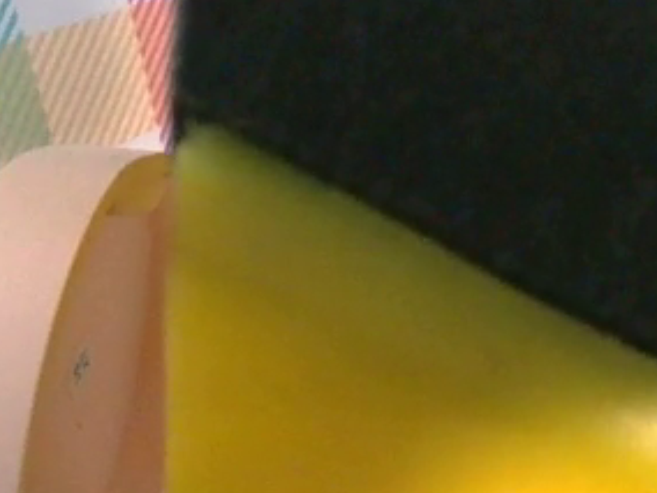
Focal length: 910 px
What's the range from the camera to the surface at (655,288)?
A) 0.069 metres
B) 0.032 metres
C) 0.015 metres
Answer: B) 0.032 metres
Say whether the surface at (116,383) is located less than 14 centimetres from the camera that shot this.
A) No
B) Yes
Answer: B) Yes
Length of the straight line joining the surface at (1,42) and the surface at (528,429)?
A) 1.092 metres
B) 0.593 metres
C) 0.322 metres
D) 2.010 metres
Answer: B) 0.593 metres
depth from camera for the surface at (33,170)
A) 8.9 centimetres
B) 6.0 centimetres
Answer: B) 6.0 centimetres
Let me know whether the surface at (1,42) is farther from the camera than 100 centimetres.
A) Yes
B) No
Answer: B) No
